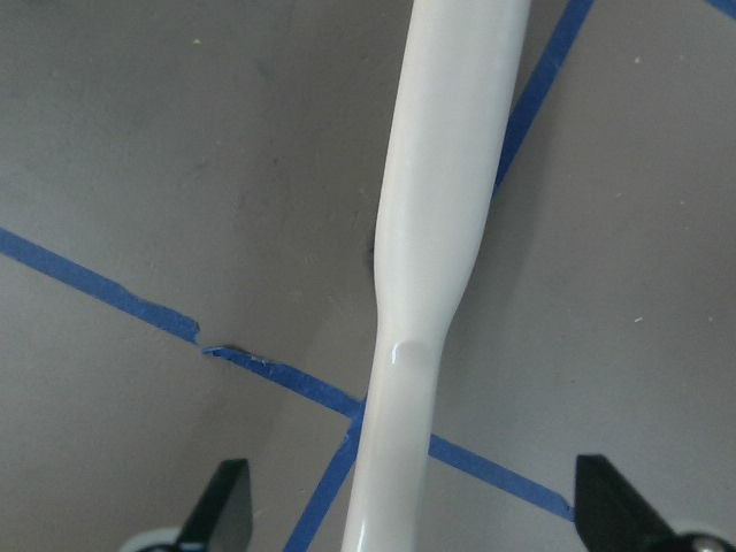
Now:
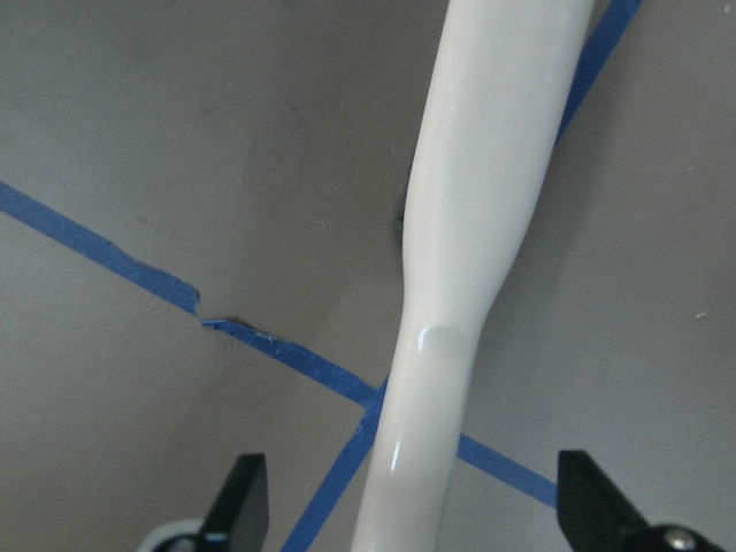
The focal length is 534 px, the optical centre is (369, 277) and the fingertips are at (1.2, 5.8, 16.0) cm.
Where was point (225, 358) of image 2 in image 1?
[224, 381]
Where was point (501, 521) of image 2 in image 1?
[478, 514]
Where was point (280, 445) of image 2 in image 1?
[276, 458]
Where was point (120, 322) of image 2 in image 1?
[128, 354]
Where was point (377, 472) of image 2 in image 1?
[361, 473]
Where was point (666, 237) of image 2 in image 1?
[603, 254]
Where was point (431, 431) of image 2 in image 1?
[406, 433]
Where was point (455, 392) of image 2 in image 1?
[425, 398]
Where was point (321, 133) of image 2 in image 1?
[300, 181]
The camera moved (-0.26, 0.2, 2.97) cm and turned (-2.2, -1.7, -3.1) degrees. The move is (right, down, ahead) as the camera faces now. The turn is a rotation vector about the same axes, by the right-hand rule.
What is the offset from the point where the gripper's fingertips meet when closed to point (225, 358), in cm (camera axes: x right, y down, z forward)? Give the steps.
In image 1: (224, 381)
Lens distortion: small
Corrected for the turn = (224, 381) rotated by (2.2, 1.7, 3.1) degrees = (237, 352)
Disparity in x = 237 − 225 = 12 px
Pixels from centre = 237 − 369 = -132 px
Depth = (focal length × move right − pixels from centre × move ahead) ÷ disparity = (534 × (-0.26) − (-132) × 2.97) ÷ 12 = (-138.84 − (-392.04)) ÷ 12 = 253.2 ÷ 12 = 21.1 cm
Right of the camera = (x − centre x) × depth ÷ focal length = (225 − 369) × 21.1 ÷ 534 = -5.7 cm
Down from the camera = (y − centre y) × depth ÷ focal length = (358 − 277) × 21.1 ÷ 534 = 3.2 cm
Offset = (right, down, depth) − fingertips = (-5.7, 3.2, 21.1) − (1.2, 5.8, 16.0) = (-6.9, -2.6, 5.1) cm
Between the fingers? no
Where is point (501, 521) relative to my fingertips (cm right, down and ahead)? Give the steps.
In image 1: (478, 514)
Lens distortion: small
Corrected for the turn = (478, 514) rotated by (2.2, 1.7, 3.1) degrees = (480, 497)
Disparity in y = 497 − 521 = -24 px
Pixels from centre = 497 − 277 = 220 px
Depth = (focal length × move down − pixels from centre × move ahead) ÷ disparity = (534 × 0.2 − 220 × 2.97) ÷ (-24) = (106.8 − 653.4) ÷ (-24) = -546.6 ÷ (-24) = 22.8 cm
Right of the camera = (x − centre x) × depth ÷ focal length = (501 − 369) × 22.8 ÷ 534 = 5.6 cm
Down from the camera = (y − centre y) × depth ÷ focal length = (521 − 277) × 22.8 ÷ 534 = 10.4 cm
Offset = (right, down, depth) − fingertips = (5.6, 10.4, 22.8) − (1.2, 5.8, 16.0) = (4.4, 4.6, 6.8) cm
Between the fingers? no
